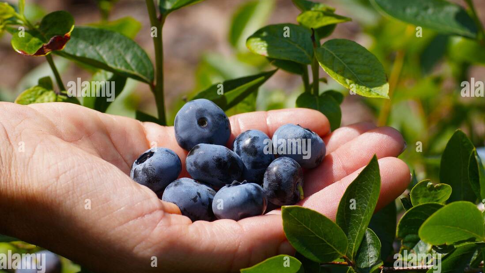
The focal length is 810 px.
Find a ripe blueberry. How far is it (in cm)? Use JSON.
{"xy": [214, 165], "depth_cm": 29.3}
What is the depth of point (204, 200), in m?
0.284
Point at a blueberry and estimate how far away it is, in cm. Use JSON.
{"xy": [201, 124], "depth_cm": 30.1}
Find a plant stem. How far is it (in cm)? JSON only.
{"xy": [482, 29], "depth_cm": 33.5}
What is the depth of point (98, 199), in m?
0.259
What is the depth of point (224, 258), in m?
0.253
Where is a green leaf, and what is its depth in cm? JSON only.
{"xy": [427, 12], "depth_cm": 33.5}
